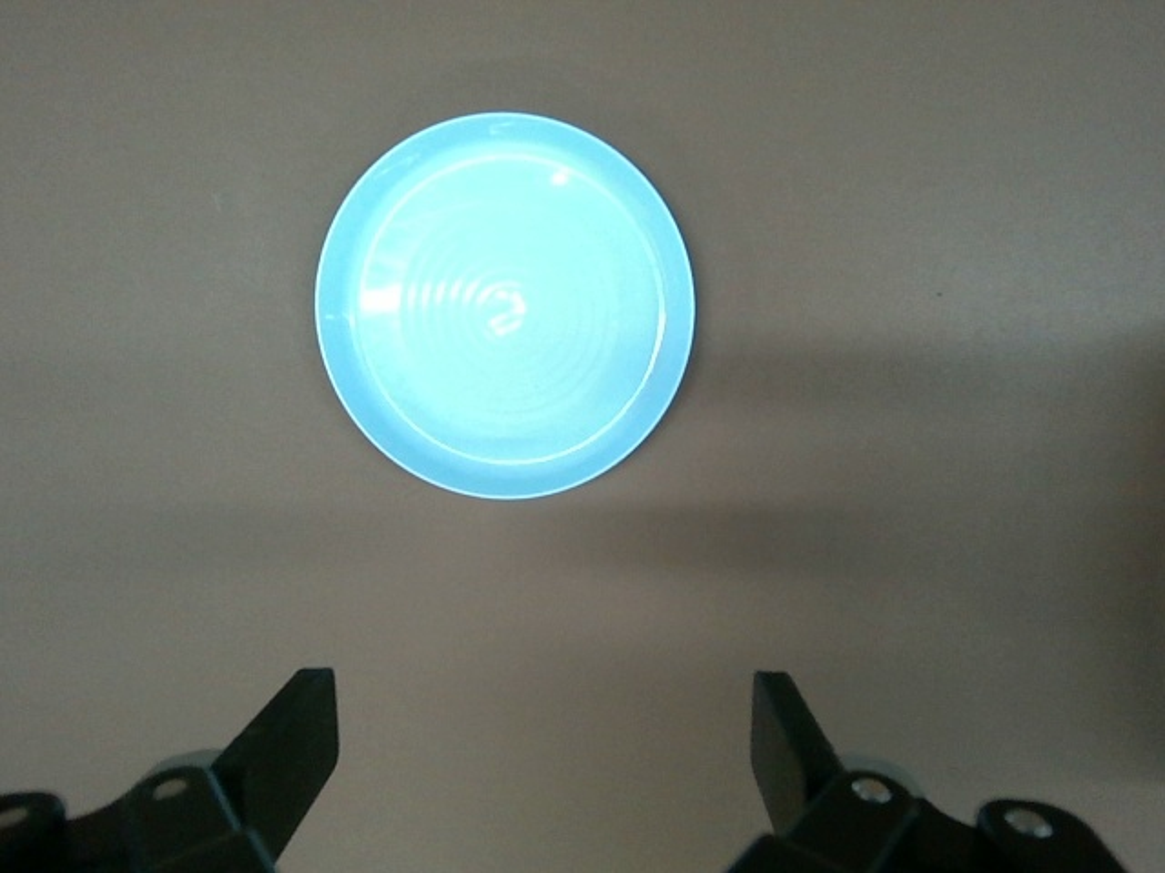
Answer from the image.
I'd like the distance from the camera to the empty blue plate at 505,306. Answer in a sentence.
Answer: The empty blue plate at 505,306 has a depth from the camera of 0.356 m.
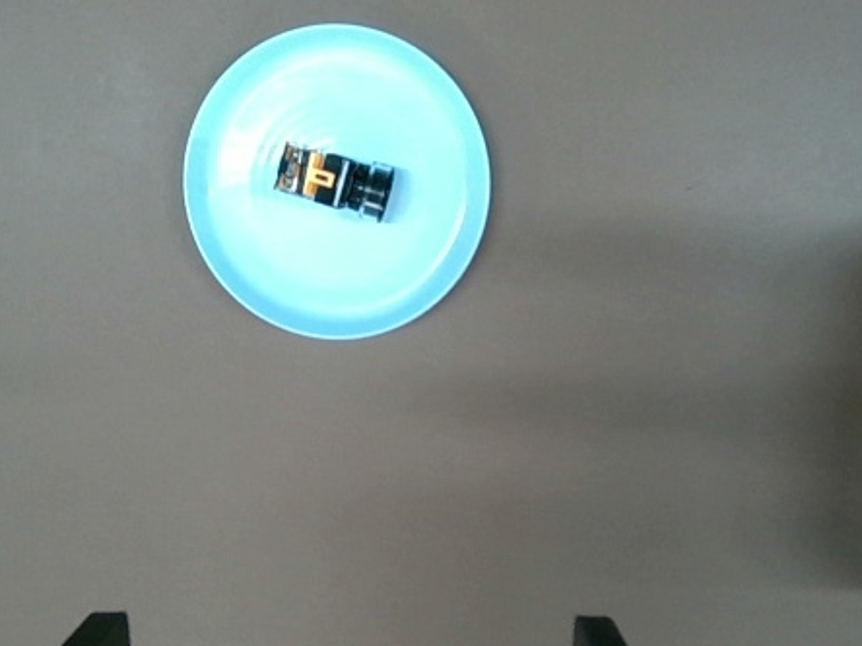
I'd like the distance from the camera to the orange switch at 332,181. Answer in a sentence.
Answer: The orange switch at 332,181 has a depth from the camera of 0.434 m.
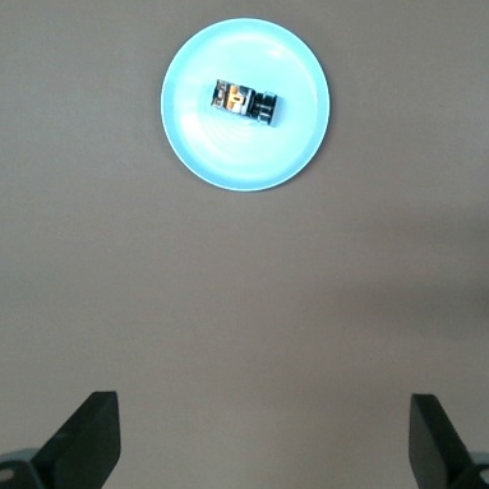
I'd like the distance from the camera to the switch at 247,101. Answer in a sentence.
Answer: The switch at 247,101 has a depth from the camera of 0.520 m.
